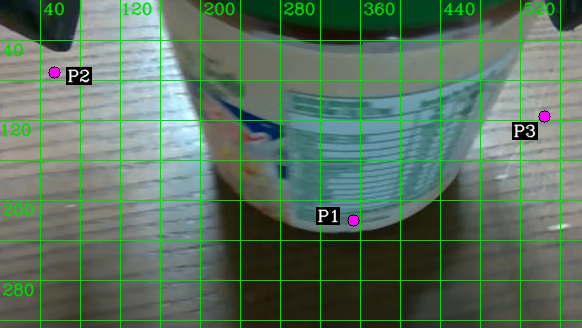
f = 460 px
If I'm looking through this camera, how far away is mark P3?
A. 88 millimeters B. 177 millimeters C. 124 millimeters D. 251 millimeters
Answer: C
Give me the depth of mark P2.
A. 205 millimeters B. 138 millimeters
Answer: B
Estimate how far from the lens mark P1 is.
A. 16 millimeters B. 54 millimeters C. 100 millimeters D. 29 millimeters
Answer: C
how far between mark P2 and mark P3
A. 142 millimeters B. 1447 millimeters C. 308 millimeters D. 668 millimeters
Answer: A
